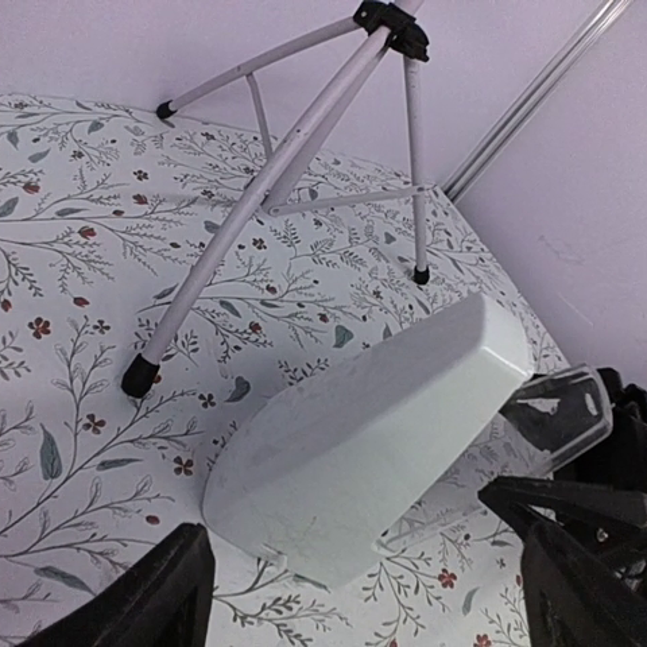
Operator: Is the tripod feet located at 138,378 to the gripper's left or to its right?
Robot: Left
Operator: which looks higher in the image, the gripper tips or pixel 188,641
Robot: The gripper tips
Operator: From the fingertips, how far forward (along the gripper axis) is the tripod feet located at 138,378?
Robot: 15.8cm
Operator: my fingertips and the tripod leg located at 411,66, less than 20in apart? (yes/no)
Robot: Yes
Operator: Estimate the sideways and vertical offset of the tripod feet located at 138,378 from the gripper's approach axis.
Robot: 14.4cm left / 6.0cm down
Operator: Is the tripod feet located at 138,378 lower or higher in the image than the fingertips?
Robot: Higher
